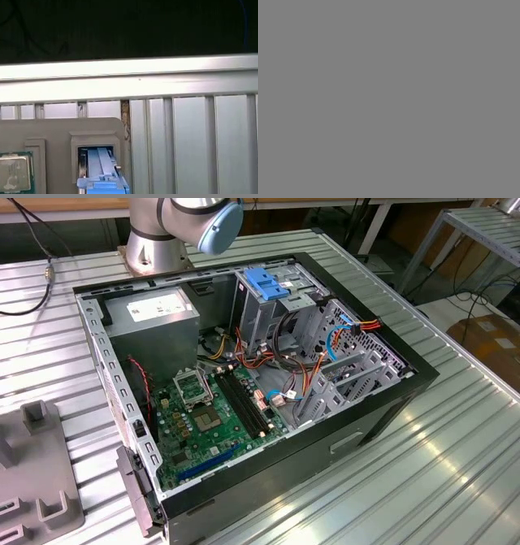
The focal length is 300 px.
What's the camera's distance to the disk at (x=96, y=161)?
A. 26 mm
B. 51 mm
C. 100 mm
D. 195 mm
D
What's the camera's distance to the point at (x=243, y=59)?
A. 295 mm
B. 164 mm
A
What's the camera's distance to the processor chip at (x=10, y=173)?
A. 244 mm
B. 139 mm
A
What's the camera's distance to the ribbed metal table at (x=222, y=161)?
A. 481 mm
B. 295 mm
C. 181 mm
B
What's the camera's distance to the point at (x=121, y=74)?
A. 134 mm
B. 280 mm
B
What's the camera's distance to the point at (x=199, y=32)?
A. 1165 mm
B. 671 mm
A
